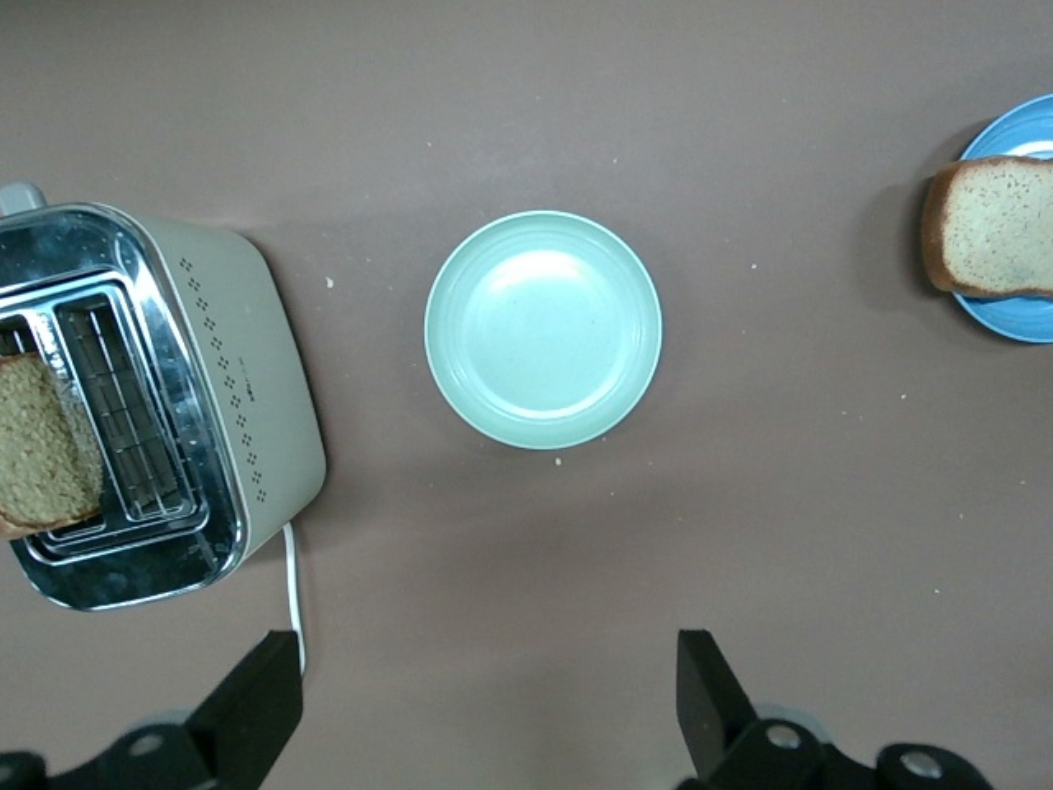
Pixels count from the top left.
Should the toaster be slid right or left to be centred horizontally, assuming the camera doesn't move?
right
I need the mint-green plate near (543, 320) at the blue plate near (1022, 132). Do I move it left or right in the picture?
right
Does sliding the toaster across to the mint-green plate near (543, 320) bring it closer to the camera or take it farther from the camera?
farther
With fingers that open to 400 mm, is the mint-green plate near (543, 320) too wide for the gripper to close around it? Reply YES or NO.
NO
Which way, up or down in the image, would the blue plate near (1022, 132) have to slide to end up at the mint-green plate near (543, 320)?
down
